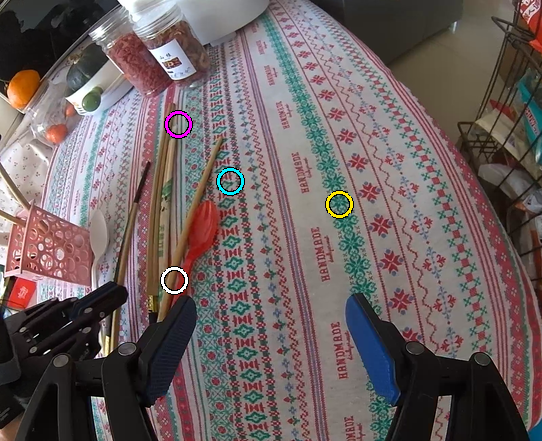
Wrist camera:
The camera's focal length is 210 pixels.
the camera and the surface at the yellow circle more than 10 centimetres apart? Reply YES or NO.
YES.
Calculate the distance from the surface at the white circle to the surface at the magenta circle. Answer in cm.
18.7 centimetres.
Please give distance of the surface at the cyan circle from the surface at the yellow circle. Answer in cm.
10.0 centimetres.
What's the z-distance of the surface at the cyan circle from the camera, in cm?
22.4 centimetres.
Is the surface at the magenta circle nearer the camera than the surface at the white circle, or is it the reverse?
The surface at the white circle.
